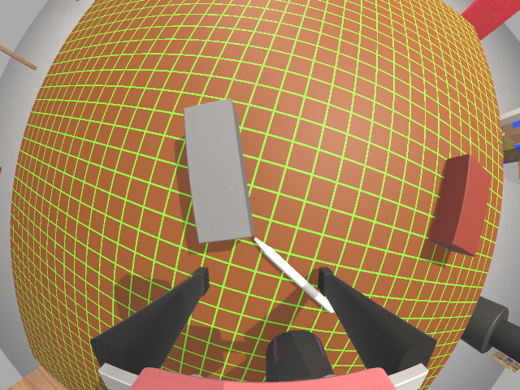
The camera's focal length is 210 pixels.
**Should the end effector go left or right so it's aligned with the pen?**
right

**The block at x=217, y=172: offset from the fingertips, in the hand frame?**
left 2.9 centimetres, then up 7.9 centimetres, then back 2.9 centimetres

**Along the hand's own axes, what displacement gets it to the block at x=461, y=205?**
right 17.7 centimetres, then up 5.6 centimetres, then back 2.7 centimetres

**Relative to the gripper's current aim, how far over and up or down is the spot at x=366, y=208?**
right 8.7 centimetres, then up 5.4 centimetres

